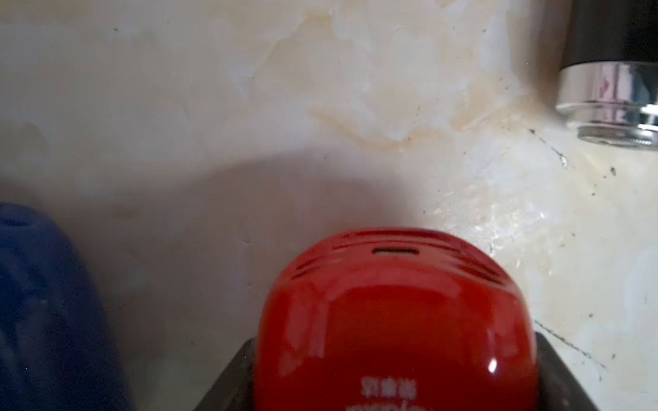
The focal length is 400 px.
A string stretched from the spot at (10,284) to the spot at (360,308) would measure 2.4in.
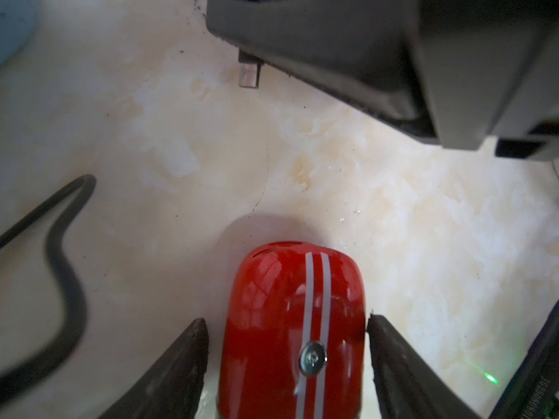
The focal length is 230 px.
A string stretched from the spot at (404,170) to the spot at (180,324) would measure 5.3in.
